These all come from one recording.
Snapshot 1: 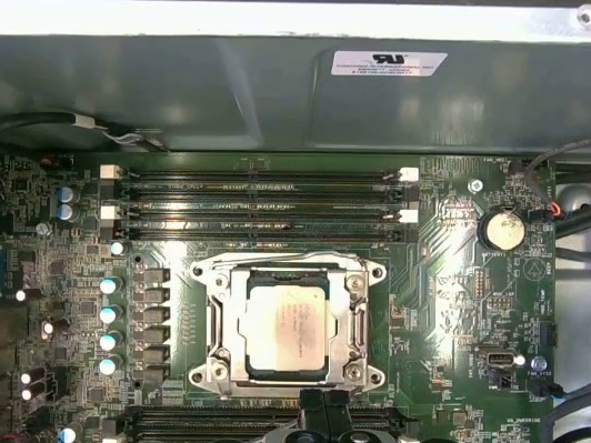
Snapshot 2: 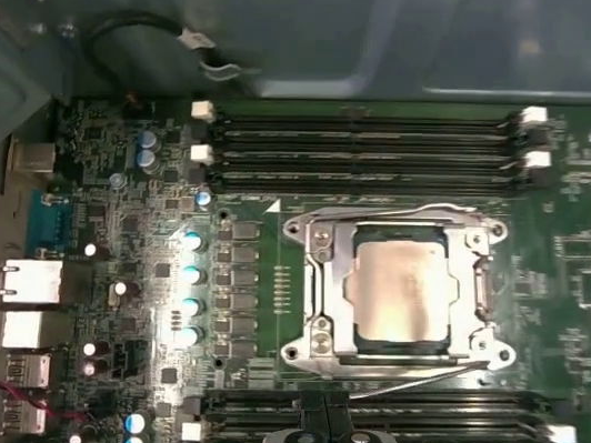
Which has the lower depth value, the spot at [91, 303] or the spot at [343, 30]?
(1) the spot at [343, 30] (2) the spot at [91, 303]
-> 1
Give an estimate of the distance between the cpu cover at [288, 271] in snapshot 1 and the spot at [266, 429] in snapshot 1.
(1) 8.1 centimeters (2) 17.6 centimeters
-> 1
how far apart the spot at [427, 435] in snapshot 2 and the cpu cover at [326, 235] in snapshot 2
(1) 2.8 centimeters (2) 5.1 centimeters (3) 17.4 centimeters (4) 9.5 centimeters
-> 4
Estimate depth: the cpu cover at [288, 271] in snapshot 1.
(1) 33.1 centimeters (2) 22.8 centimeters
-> 2
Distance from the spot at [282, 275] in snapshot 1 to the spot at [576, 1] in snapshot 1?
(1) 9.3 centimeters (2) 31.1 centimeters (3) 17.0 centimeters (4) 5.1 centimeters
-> 3
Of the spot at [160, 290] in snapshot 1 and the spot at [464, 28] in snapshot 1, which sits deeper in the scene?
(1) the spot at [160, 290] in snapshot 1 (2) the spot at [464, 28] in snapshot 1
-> 1
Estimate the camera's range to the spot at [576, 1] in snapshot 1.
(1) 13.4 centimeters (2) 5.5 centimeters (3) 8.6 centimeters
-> 3
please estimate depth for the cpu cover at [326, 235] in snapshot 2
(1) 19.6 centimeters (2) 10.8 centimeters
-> 1
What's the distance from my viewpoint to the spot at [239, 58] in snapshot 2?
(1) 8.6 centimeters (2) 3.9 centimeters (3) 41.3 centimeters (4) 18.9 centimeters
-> 4
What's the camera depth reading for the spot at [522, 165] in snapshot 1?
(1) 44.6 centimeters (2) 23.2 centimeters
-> 2
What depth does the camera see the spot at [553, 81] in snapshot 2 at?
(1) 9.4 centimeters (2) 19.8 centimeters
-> 2
